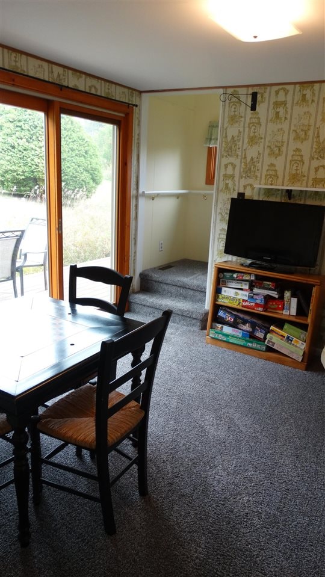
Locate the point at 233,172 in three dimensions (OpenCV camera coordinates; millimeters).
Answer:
(680, -1111, 3912)

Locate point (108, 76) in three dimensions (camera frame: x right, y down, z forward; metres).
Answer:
(-0.49, -1.89, 3.63)

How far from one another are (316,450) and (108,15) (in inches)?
108

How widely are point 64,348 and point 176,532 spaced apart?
3.11 ft

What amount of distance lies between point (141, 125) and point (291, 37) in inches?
87.9

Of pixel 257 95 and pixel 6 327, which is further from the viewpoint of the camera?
pixel 257 95

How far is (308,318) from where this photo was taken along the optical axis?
3.39 meters

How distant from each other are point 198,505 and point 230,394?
1.13m

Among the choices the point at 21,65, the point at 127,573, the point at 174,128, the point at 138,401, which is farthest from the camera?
the point at 174,128

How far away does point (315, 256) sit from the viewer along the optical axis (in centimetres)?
339

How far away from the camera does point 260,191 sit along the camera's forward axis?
381 cm

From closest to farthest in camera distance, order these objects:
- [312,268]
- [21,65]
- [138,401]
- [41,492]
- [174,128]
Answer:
[41,492] → [138,401] → [21,65] → [312,268] → [174,128]

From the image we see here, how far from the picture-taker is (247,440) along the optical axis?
2467mm

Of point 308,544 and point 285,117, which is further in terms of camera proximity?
point 285,117

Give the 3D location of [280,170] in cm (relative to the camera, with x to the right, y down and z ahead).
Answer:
(107, -107, 369)

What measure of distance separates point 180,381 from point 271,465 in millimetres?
1026

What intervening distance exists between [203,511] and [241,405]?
3.37 ft

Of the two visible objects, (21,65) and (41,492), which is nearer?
(41,492)

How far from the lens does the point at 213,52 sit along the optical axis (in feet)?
9.00

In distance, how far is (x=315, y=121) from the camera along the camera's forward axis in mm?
3471

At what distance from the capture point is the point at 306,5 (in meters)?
1.95

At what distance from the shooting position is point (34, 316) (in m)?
2.16

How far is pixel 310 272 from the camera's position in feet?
12.1
